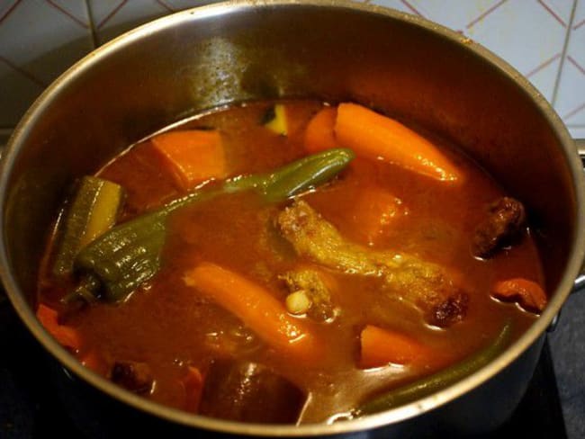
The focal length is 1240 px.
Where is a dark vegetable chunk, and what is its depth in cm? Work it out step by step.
Location: (249, 394)
Edges: (203, 385), (303, 404)
Span in pixels = √((303 − 203)² + (404 − 385)²) = 102 px
Physical span ≈ 4.2 cm
Distance from the camera = focal length × physical span ÷ span in pixels = 1240 × 4.2 ÷ 102 = 51.1 cm
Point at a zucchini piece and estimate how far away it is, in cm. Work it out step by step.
Location: (85, 219)
Edges: (53, 273), (109, 182)
Span in pixels = √((109 − 53)² + (273 − 182)²) = 107 px
Physical span ≈ 5.2 cm
Distance from the camera = focal length × physical span ÷ span in pixels = 1240 × 5.2 ÷ 107 = 60.3 cm
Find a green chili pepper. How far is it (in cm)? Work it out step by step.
Location: (148, 229)
Edges: (73, 294), (351, 151)
Span in pixels = √((351 − 73)² + (294 − 151)²) = 313 px
Physical span ≈ 14.8 cm
Distance from the camera = focal length × physical span ÷ span in pixels = 1240 × 14.8 ÷ 313 = 58.6 cm
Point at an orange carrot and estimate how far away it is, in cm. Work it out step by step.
Location: (254, 309)
Edges: (194, 268), (319, 354)
Span in pixels = √((319 − 194)² + (354 − 268)²) = 152 px
Physical span ≈ 6.9 cm
Distance from the camera = focal length × physical span ÷ span in pixels = 1240 × 6.9 ÷ 152 = 56.3 cm
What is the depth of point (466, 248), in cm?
59.9
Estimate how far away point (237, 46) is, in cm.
64.8
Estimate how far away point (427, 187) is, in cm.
63.0
